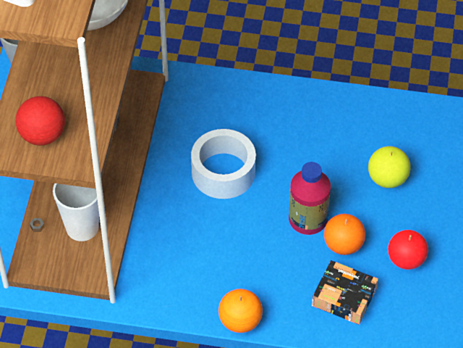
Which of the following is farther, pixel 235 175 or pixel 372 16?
pixel 372 16

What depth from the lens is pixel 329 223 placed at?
231.0cm

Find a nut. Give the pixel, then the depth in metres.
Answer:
(37, 222), 2.347 metres

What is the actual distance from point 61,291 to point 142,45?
152.2 centimetres

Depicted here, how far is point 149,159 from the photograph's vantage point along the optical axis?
8.004 feet

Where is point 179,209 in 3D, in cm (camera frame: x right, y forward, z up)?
(-8.2, 238.3, -5.6)

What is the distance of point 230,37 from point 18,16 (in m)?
1.948

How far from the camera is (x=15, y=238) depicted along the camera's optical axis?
2.351 metres

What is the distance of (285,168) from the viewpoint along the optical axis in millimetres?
2429

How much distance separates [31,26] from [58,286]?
1.926 ft

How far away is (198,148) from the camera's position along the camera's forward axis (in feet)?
7.847

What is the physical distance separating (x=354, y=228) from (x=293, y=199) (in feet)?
0.335

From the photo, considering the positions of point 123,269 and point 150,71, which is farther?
point 150,71

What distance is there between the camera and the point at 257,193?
240.2 centimetres

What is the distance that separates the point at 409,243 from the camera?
228.1 centimetres

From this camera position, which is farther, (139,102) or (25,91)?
(139,102)

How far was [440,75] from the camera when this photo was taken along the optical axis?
3.676 metres

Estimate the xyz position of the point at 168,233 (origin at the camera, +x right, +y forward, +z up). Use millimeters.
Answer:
(-98, 2357, -92)

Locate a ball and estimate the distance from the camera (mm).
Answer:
(40, 120), 2021 mm
